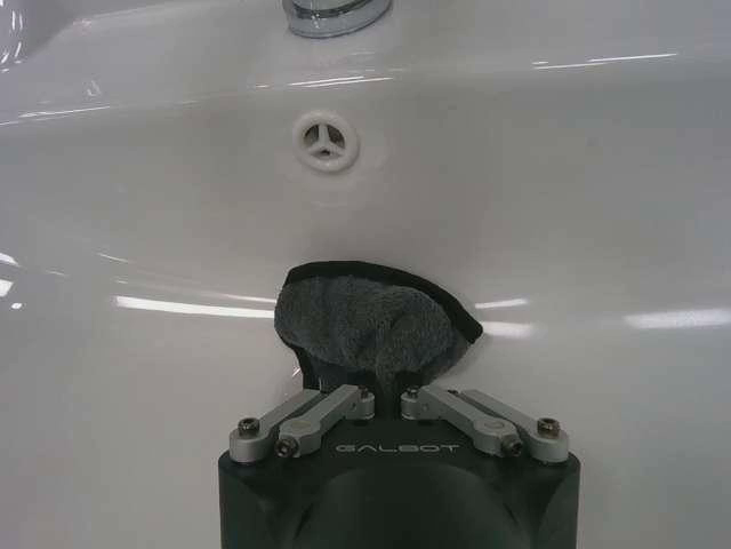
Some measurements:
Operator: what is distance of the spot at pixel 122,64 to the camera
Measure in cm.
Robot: 22.9
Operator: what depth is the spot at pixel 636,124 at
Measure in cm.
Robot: 16.2
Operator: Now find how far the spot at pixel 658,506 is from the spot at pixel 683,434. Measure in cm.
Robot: 2.9
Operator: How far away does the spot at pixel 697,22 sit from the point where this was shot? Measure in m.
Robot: 0.149
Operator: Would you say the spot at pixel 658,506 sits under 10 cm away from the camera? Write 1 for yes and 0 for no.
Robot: 0
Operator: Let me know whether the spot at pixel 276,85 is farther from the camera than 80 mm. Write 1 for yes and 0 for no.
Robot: 1
